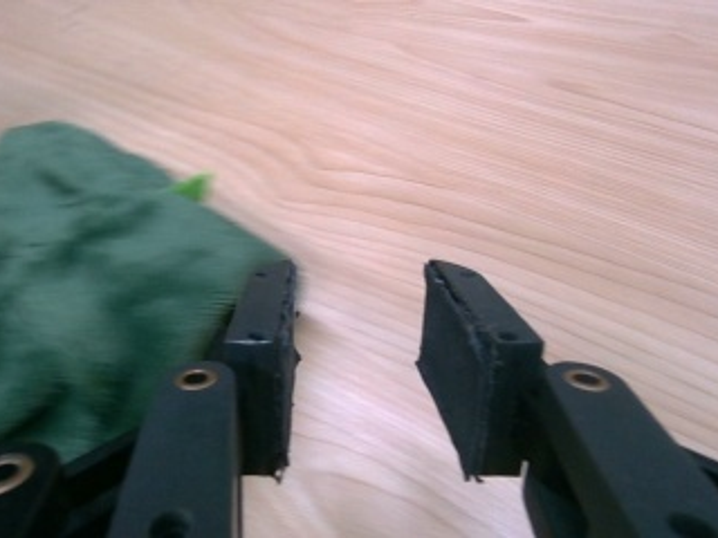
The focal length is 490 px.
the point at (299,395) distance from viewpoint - 6.6 inches
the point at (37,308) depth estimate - 5.1 inches
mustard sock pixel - no mustard sock in this image
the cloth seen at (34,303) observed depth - 5.2 inches
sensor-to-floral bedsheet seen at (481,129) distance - not in the image
